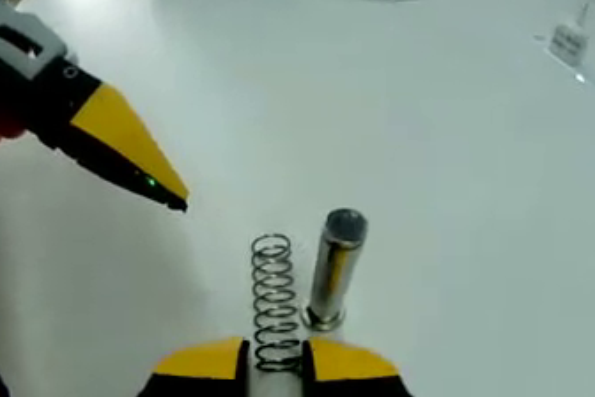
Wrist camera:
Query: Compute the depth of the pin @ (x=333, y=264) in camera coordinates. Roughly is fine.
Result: ~97 millimeters
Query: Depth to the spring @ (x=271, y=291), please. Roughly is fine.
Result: ~139 millimeters
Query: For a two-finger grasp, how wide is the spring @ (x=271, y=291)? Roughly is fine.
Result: ~17 millimeters
